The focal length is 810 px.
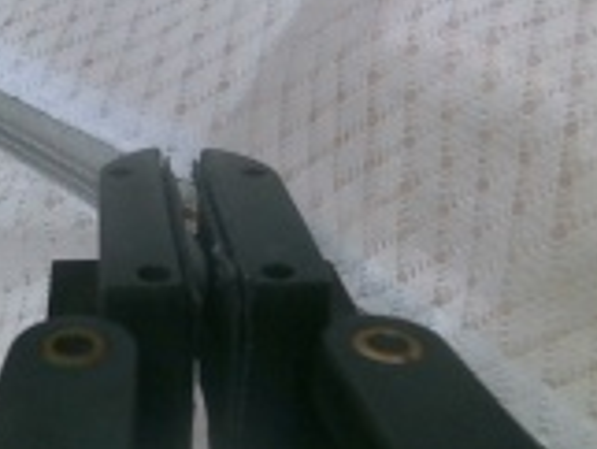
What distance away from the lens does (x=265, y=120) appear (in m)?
0.17

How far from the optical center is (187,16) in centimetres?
17.9

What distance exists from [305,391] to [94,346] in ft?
0.07

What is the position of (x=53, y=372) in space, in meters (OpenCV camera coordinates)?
(-0.020, 0.012, 0.064)

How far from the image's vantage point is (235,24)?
0.18m

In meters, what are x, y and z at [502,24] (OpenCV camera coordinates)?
(0.036, -0.037, 0.156)

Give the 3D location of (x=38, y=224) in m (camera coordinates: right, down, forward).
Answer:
(-0.054, 0.000, 0.164)

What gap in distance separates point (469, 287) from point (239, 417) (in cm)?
8.0

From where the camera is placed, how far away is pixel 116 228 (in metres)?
0.08

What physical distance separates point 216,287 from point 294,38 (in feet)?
0.33

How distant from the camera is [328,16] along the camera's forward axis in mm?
170

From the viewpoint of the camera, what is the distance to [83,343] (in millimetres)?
69

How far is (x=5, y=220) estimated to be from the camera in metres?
0.16

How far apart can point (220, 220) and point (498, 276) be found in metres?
0.08

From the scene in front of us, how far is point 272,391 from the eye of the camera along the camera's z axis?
0.257 feet

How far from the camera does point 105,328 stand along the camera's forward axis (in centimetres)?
7.0
